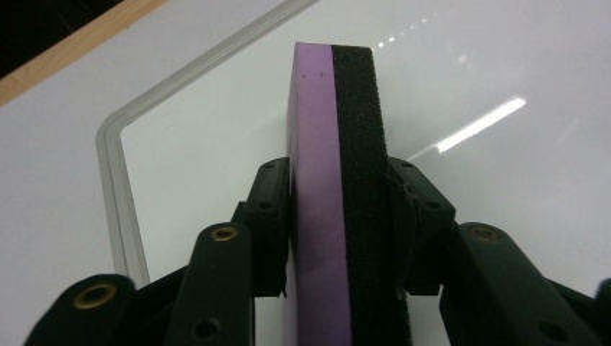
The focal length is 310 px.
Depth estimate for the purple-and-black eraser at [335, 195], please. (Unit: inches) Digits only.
3.4
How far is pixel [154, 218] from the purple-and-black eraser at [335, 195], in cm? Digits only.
12.4
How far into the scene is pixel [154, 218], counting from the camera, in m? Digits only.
0.170
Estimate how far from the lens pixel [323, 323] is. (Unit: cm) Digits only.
7.3
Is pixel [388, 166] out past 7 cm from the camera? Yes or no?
Yes.
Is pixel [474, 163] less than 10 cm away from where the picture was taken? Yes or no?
No.
